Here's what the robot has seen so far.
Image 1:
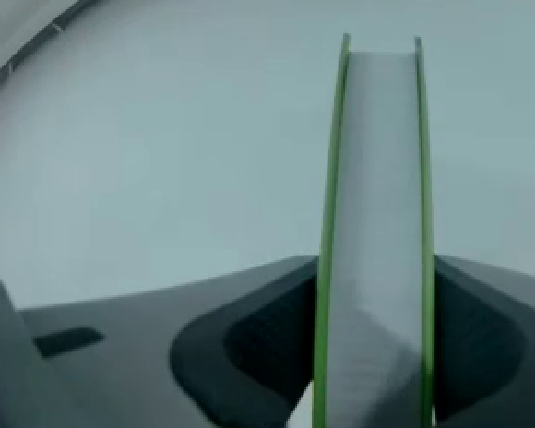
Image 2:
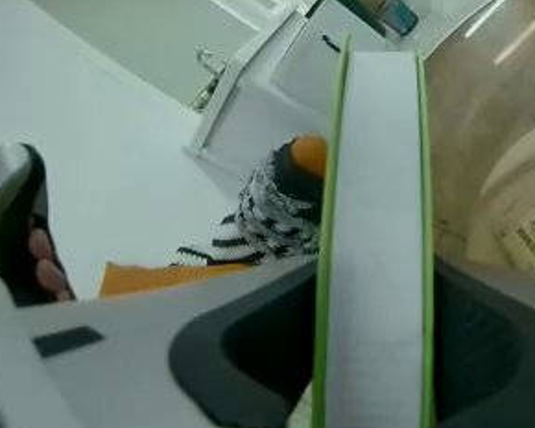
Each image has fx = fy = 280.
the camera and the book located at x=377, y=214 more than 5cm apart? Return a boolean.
true
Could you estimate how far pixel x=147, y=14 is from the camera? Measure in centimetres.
178.2cm.
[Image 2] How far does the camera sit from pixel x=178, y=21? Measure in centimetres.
191.5cm or so.
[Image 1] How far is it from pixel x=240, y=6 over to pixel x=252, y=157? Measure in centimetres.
My estimate is 60.1cm.
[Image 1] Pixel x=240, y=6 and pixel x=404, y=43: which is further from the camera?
Pixel x=240, y=6 is further away.
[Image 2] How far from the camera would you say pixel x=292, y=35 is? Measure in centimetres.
About 120.9cm from the camera.
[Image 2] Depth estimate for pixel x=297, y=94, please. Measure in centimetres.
Pixel x=297, y=94 sits about 93.4cm away.
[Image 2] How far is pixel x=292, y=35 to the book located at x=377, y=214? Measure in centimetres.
Best guess: 142.0cm.
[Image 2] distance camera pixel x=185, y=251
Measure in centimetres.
It's about 99.5cm away.
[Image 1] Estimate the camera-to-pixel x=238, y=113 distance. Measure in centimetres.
Looks like 78.8cm.
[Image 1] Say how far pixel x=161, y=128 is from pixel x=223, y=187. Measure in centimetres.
Estimated: 32.3cm.
